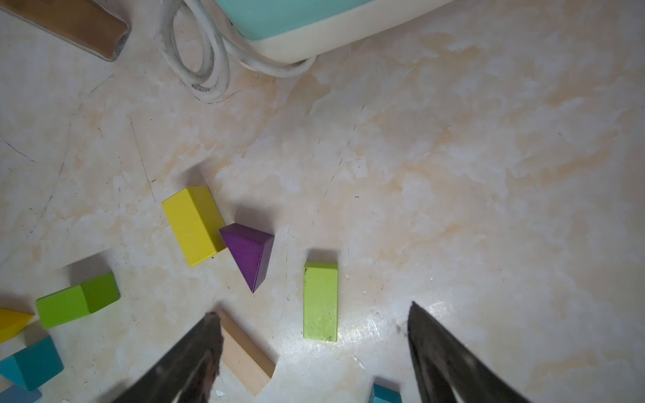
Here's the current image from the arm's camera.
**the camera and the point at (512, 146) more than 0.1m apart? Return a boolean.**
true

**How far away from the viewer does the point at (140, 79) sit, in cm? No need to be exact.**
About 23cm from the camera.

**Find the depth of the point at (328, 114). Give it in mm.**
204mm.

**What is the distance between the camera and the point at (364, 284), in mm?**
Depth: 205mm.

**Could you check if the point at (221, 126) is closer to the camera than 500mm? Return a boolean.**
true

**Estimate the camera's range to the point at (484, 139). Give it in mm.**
186mm, roughly.

